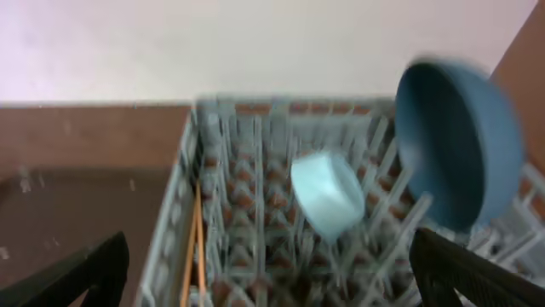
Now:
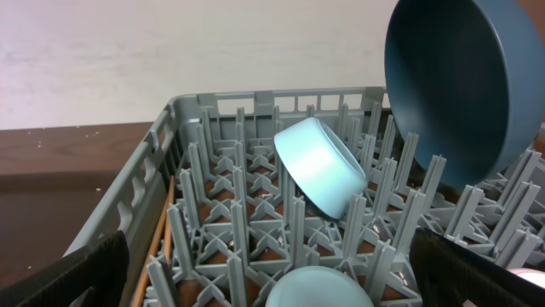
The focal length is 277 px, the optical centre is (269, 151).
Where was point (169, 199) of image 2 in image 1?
[197, 204]
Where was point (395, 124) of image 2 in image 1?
[397, 147]
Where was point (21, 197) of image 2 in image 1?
[68, 189]
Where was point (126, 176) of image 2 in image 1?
[170, 206]
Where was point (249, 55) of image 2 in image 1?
[266, 48]
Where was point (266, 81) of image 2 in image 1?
[281, 72]
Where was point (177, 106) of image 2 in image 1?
[199, 110]
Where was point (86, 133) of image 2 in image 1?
[108, 115]
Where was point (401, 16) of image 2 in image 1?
[418, 67]
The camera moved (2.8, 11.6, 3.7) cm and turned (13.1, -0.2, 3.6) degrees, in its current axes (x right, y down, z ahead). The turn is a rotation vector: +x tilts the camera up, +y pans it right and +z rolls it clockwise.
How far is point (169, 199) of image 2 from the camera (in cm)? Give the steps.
Match in image 1: (197, 204)
Lens distortion: small
Corrected for the turn = (197, 204) rotated by (-13.1, 0.2, -3.6) degrees = (198, 279)
Shift in y = 279 - 199 = 80 px
Pixels from centre = 279 - 151 = 128 px
Depth = (focal length × move down - pixels from centre × move ahead) / shift = (277 × 11.6 - 128 × 3.7) / 80 = (3213.2 - 473.6) / 80 = 2739.6 / 80 = 34.2 cm
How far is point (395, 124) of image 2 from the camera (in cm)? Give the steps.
Match in image 1: (397, 147)
Lens distortion: small
Corrected for the turn = (397, 147) rotated by (-13.1, 0.2, -3.6) degrees = (402, 203)
Shift in y = 203 - 124 = 79 px
Pixels from centre = 203 - 151 = 52 px
Depth = (focal length × move down - pixels from centre × move ahead) / shift = (277 × 11.6 - 52 × 3.7) / 79 = (3213.2 - 192.4) / 79 = 3020.8 / 79 = 38.2 cm
